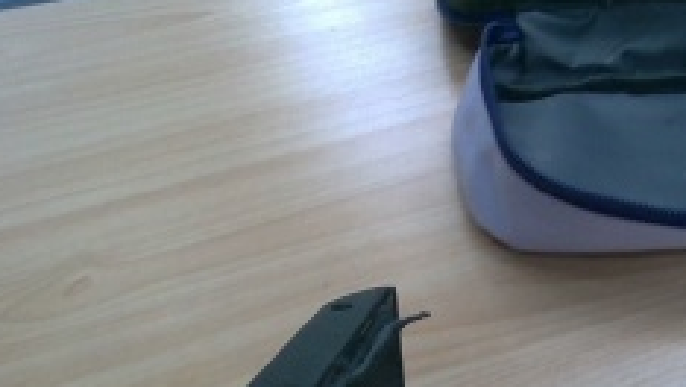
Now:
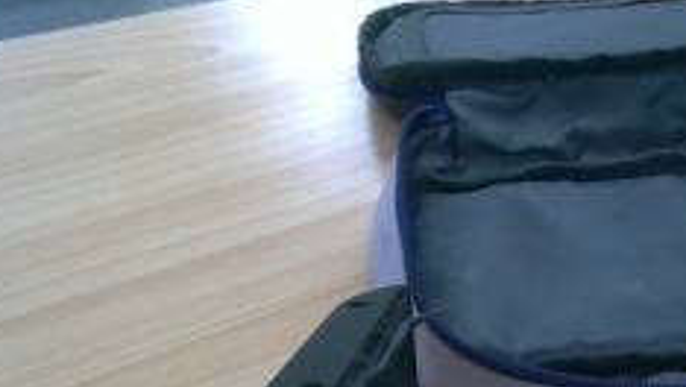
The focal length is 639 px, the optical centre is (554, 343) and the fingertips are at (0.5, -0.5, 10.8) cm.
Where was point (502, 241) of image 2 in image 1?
[568, 138]
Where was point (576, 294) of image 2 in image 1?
[633, 176]
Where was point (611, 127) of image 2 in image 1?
[661, 48]
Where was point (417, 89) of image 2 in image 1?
[491, 12]
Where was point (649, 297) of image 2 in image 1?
out of view
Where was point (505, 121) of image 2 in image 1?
[568, 41]
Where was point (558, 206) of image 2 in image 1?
[616, 112]
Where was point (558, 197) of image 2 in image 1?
[616, 105]
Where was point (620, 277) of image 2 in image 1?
[671, 166]
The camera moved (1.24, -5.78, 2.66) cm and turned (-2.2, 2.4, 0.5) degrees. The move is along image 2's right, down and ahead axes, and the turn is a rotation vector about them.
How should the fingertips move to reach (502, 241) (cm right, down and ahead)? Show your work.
Same point in image 1: (568, 138)
Lens distortion: small
Without the rotation = (568, 138) rotated by (2.2, -2.4, -0.5) degrees = (539, 111)
Disparity in y = 111 - 241 = -130 px
Pixels from centre = 111 - 343 = -232 px
Depth = (focal length × move down - pixels from centre × move ahead) / disparity = (639 × (-5.78) - (-232) × 2.66) / (-130) = (-3693.42 - (-617.12)) / (-130) = -3076.3 / (-130) = 23.7 cm
Right of the camera = (x - centre x) × depth / focal length = (502 - 554) × 23.7 / 639 = -1.9 cm
Down from the camera = (y - centre y) × depth / focal length = (241 - 343) × 23.7 / 639 = -3.8 cm
From the fingertips = (right, down, depth) - fingertips = (-1.9, -3.8, 23.7) - (0.5, -0.5, 10.8) = (-2.4, -3.3, 12.9) cm
Between the fingers? no
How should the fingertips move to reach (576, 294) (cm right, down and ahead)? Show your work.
Same point in image 1: (633, 176)
Lens distortion: small
Without the rotation = (633, 176) rotated by (2.2, -2.4, -0.5) degrees = (605, 150)
Disparity in y = 150 - 294 = -144 px
Pixels from centre = 150 - 343 = -193 px
Depth = (focal length × move down - pixels from centre × move ahead) / disparity = (639 × (-5.78) - (-193) × 2.66) / (-144) = (-3693.42 - (-513.38)) / (-144) = -3180.04 / (-144) = 22.1 cm
Right of the camera = (x - centre x) × depth / focal length = (576 - 554) × 22.1 / 639 = 0.8 cm
Down from the camera = (y - centre y) × depth / focal length = (294 - 343) × 22.1 / 639 = -1.7 cm
From the fingertips = (right, down, depth) - fingertips = (0.8, -1.7, 22.1) - (0.5, -0.5, 10.8) = (0.3, -1.2, 11.3) cm
Between the fingers? no
